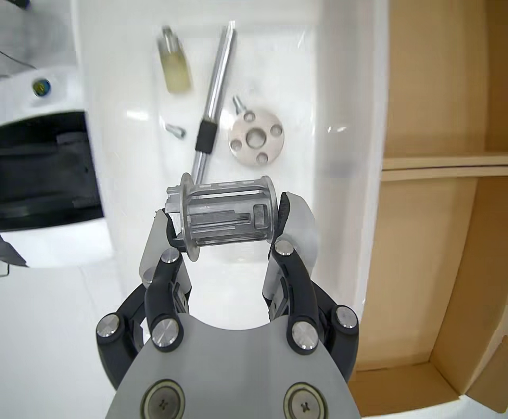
The camera is separated from the small yellowish stubby bolt by 18 centimeters.
The scene depth at the tiny screw is 21 centimeters.
